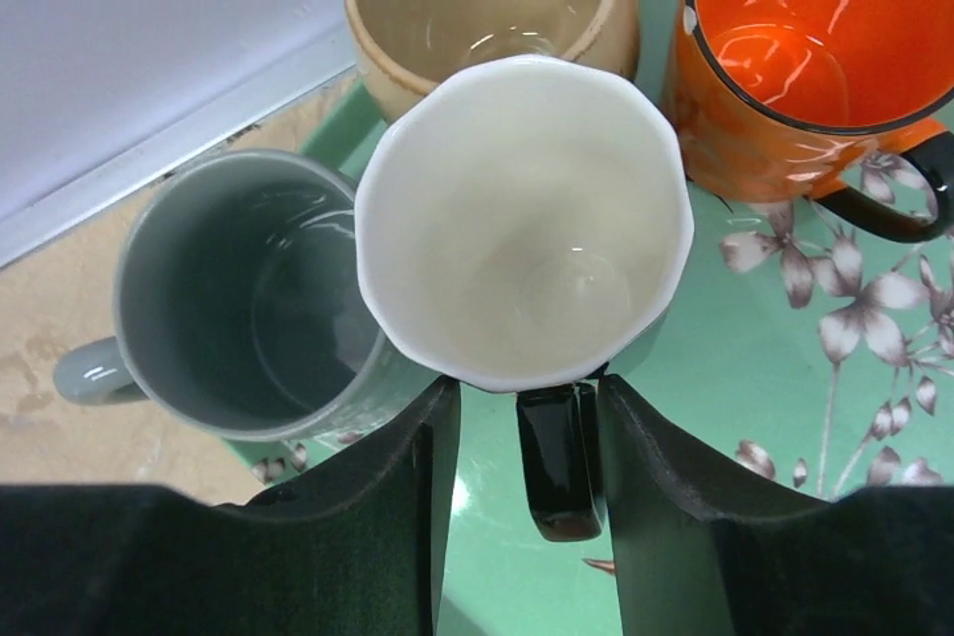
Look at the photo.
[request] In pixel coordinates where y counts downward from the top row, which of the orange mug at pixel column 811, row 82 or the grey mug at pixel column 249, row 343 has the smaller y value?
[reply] the orange mug
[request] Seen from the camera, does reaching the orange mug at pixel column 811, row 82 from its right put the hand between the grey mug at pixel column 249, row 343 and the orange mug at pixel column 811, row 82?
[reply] no
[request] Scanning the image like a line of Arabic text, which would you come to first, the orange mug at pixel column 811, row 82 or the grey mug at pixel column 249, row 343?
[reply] the orange mug
